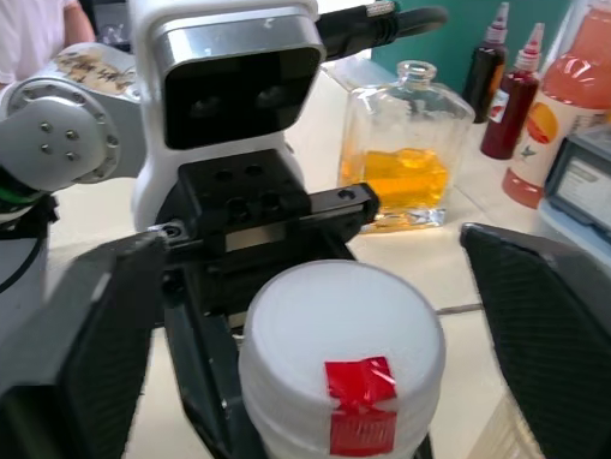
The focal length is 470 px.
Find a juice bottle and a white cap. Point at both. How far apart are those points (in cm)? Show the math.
Juice bottle: pixel (575, 99), depth ~ 41.1 cm
White cap: pixel (327, 311), depth ~ 9.3 cm
Offset across the image ~ 28.2 cm
Depth offset = 41.1 - 9.3 = 31.8 cm
Total distance = sqrt(offset across the image**2 + depth offset**2) = sqrt(28.2**2 + 31.8**2) = 42.5 cm
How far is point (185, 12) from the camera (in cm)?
11.1
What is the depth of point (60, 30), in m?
0.998
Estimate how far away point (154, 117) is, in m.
0.130
